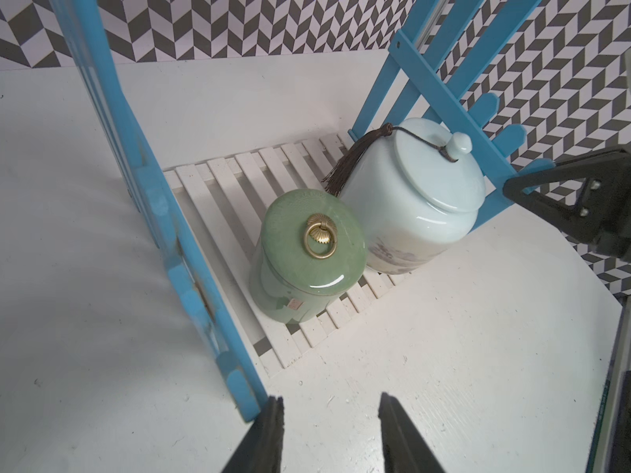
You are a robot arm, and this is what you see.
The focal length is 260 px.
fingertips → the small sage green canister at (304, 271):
10.1 cm
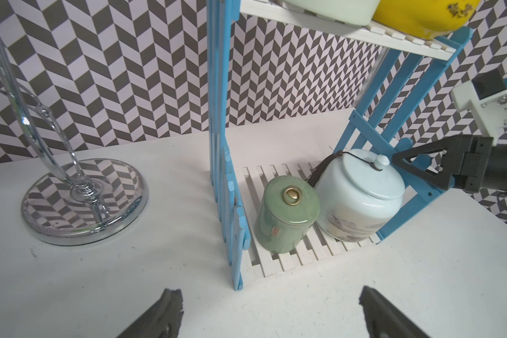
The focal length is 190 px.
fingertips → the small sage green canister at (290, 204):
17.2 cm
